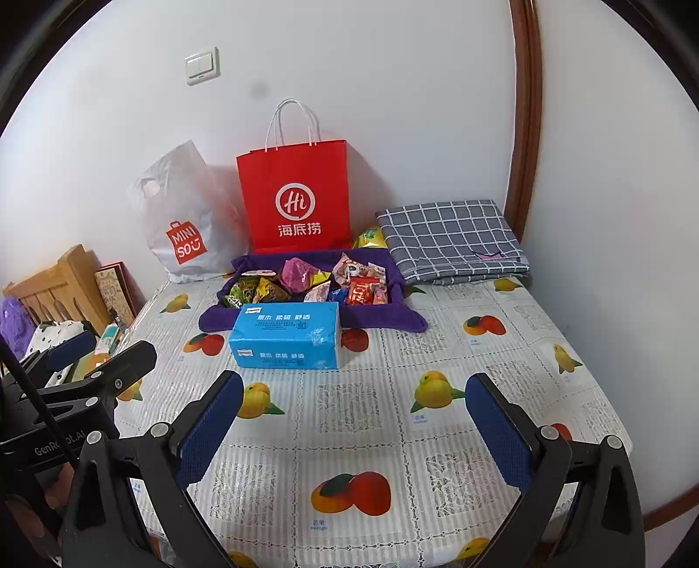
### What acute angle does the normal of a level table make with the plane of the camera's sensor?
33°

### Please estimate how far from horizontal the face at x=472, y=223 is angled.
38°

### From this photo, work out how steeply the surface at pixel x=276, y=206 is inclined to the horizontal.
87°

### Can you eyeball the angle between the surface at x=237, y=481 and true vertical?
90°

